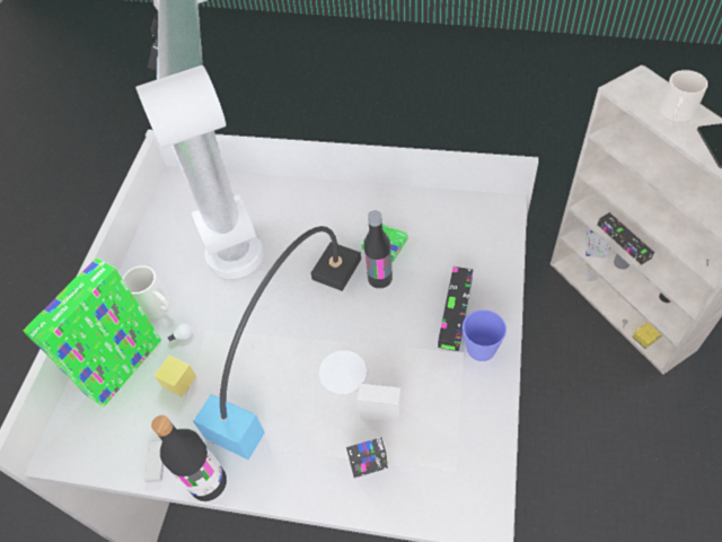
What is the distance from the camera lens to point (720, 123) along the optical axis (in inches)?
67.47

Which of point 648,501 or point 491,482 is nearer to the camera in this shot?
point 491,482

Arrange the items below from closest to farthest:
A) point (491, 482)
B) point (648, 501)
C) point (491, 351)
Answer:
point (491, 482), point (491, 351), point (648, 501)

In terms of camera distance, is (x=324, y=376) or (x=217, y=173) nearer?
(x=217, y=173)

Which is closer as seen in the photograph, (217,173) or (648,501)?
(217,173)

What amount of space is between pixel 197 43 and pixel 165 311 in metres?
0.61

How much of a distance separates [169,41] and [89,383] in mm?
697

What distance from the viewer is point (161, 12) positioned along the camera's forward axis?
1.34 meters

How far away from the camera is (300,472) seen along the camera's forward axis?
4.350 ft

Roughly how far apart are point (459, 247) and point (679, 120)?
69.3cm

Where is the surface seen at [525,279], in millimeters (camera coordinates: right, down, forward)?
(613, 32, 2482)

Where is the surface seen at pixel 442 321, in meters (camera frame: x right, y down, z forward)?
(0.179, 0.110, 1.458)

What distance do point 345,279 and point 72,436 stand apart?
26.62 inches

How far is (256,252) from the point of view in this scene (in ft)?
5.28

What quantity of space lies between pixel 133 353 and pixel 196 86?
64.3cm

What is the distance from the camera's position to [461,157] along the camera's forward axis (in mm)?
1631

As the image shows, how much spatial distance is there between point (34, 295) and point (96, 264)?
1510mm

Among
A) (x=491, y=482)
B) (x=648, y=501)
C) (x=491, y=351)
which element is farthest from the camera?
(x=648, y=501)

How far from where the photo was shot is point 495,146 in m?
2.89

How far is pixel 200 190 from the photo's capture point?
51.97 inches

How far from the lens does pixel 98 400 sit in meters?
1.41

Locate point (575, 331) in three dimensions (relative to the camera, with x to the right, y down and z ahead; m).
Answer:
(0.757, 0.213, 2.342)

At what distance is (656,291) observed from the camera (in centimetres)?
220.8
